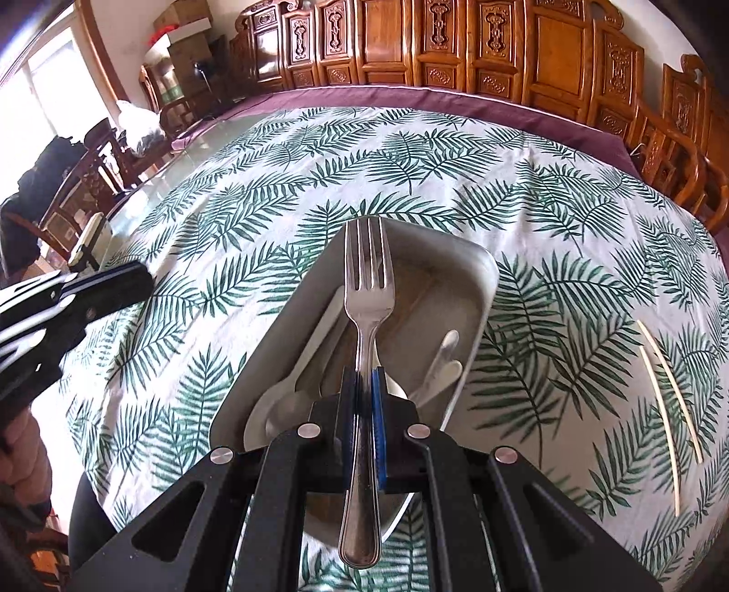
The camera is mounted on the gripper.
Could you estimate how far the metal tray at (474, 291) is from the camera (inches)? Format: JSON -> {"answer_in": 8.3}
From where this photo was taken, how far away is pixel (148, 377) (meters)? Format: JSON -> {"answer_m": 0.230}
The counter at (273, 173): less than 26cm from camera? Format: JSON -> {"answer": false}
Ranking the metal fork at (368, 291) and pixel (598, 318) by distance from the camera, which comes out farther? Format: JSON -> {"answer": "pixel (598, 318)"}
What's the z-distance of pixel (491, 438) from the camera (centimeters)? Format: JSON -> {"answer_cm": 16.4}
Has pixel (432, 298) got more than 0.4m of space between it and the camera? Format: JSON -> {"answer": false}
